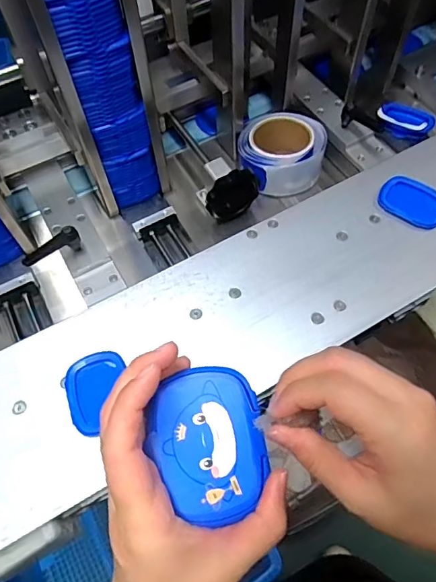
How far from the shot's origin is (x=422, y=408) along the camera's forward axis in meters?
0.224

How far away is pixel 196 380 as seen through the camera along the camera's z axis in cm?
25.9

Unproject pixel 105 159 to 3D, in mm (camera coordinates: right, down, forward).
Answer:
(-135, -158, 545)

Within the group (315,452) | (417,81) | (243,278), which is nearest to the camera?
(315,452)

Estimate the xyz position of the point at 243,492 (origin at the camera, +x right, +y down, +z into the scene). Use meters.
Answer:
(0.013, 0.106, 0.239)

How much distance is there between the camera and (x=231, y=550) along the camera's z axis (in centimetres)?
22.4

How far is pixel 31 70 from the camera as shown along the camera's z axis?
1.804ft

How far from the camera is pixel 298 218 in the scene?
1.827 feet

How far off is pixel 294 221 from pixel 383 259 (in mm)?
114

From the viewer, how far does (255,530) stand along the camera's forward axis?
0.746 ft

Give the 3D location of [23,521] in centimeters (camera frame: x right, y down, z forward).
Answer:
(-17.1, 20.4, 40.3)

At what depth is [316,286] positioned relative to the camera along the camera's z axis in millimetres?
507

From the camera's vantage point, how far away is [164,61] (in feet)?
2.123

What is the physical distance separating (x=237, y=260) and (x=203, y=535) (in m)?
0.342

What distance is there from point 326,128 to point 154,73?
261mm

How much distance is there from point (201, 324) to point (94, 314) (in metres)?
0.118

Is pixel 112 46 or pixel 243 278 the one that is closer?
pixel 112 46

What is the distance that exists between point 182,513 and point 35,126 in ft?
1.834

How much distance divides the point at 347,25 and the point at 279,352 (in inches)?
17.61

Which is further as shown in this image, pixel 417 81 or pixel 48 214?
pixel 417 81

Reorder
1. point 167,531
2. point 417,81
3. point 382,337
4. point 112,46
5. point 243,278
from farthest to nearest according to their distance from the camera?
point 382,337
point 417,81
point 243,278
point 112,46
point 167,531

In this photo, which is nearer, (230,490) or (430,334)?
(230,490)

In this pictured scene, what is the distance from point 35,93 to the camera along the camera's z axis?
575 mm
